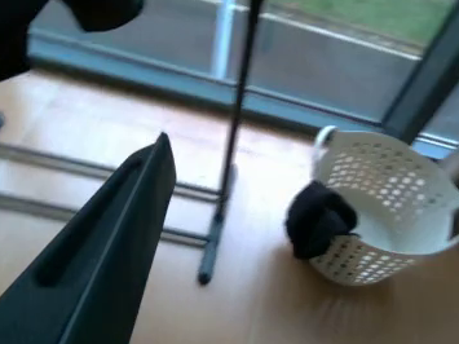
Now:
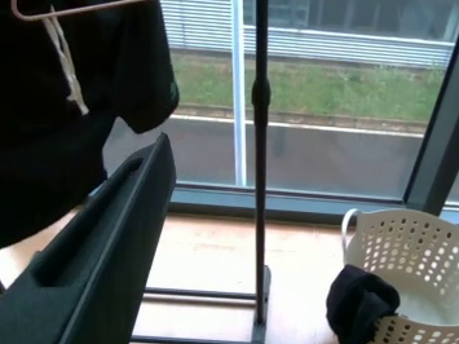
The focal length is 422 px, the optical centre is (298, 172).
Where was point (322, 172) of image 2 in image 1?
[305, 78]
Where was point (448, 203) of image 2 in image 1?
[424, 134]
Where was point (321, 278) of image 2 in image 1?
[284, 184]
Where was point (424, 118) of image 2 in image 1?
[419, 39]
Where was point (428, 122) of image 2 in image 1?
[425, 46]
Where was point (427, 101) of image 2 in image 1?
[425, 22]
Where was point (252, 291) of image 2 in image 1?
[215, 187]
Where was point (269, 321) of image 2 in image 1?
[227, 218]
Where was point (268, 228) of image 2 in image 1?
[241, 128]
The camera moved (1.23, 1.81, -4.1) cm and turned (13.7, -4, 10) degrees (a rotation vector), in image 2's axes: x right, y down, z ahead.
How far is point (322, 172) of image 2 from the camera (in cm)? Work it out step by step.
In image 1: (305, 78)
Lens distortion: small
Corrected for the turn = (305, 78) rotated by (-13.7, 4, -10) degrees = (327, 178)
Shift in y = 178 − 172 = 6 px, too small to triangulate
Estimated depth ≈ 148.2 cm
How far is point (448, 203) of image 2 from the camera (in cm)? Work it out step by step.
In image 1: (424, 134)
Lens distortion: small
Corrected for the turn = (424, 134) rotated by (-13.7, 4, -10) degrees = (457, 211)
Shift in x = 457 − 448 = 9 px, too small to triangulate
Estimated depth ≈ 149.8 cm
